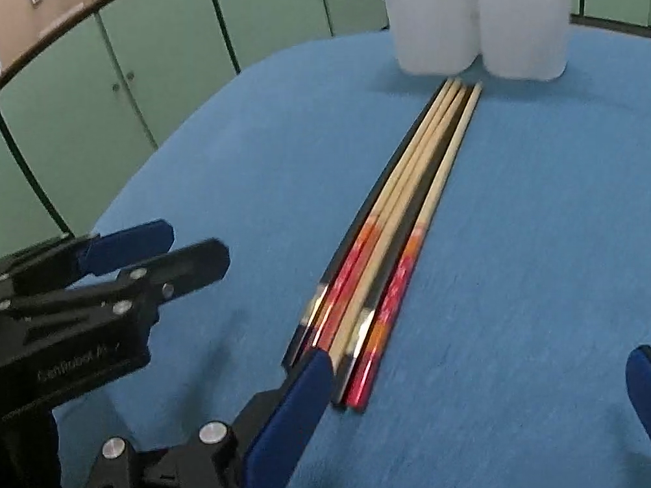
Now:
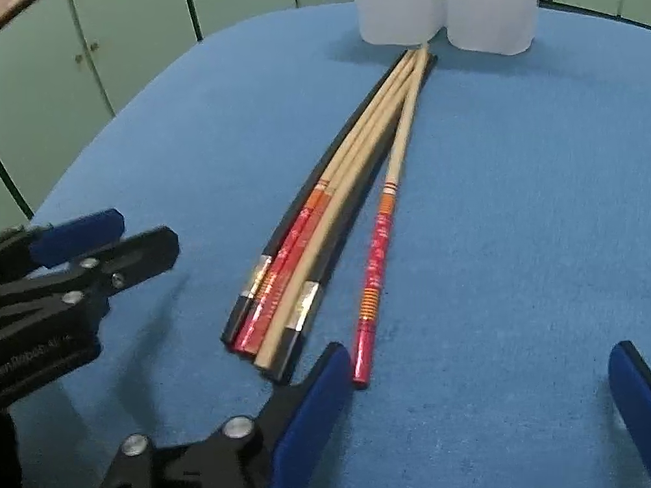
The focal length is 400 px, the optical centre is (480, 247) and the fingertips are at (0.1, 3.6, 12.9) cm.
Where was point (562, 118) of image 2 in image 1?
[596, 143]
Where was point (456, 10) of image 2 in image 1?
[490, 38]
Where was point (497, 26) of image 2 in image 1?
[531, 53]
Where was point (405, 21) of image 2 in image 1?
[441, 50]
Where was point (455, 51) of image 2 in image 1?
[492, 79]
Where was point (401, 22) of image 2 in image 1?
[437, 51]
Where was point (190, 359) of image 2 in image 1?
[248, 383]
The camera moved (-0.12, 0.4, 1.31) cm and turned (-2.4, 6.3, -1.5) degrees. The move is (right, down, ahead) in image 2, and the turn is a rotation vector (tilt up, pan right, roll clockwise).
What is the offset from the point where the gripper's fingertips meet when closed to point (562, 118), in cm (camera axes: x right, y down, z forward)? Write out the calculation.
Same point in image 1: (596, 143)
Lens distortion: too large to triangulate
Estimated depth ≈ 22.0 cm
Right of the camera ≈ 4.7 cm
Down from the camera ≈ -7.5 cm
From the fingertips = (right, down, depth) - fingertips = (4.7, -7.5, 22.0) - (0.1, 3.6, 12.9) = (4.6, -11.1, 9.1) cm
Between the fingers? no
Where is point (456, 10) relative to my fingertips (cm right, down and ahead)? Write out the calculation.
Same point in image 1: (490, 38)
Lens distortion: too large to triangulate
Estimated depth ≈ 25.2 cm
Right of the camera ≈ -1.7 cm
Down from the camera ≈ -17.1 cm
From the fingertips = (right, down, depth) - fingertips = (-1.7, -17.1, 25.2) - (0.1, 3.6, 12.9) = (-1.8, -20.7, 12.3) cm
Between the fingers? no
